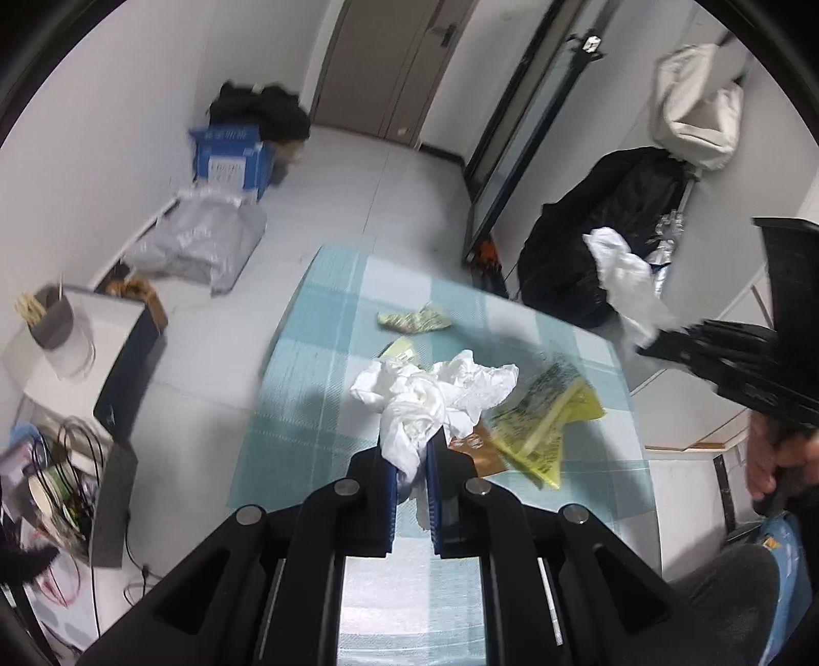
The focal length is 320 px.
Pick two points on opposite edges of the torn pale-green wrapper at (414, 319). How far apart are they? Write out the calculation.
Actual size ~ 6.6 cm
Edge pixels: (380, 326), (446, 314)
Size in pixels = sqrt((446 - 380)**2 + (326 - 314)**2) = 67 px
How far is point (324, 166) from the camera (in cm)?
138.2
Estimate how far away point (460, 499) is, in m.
0.075
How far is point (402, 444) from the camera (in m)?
0.097
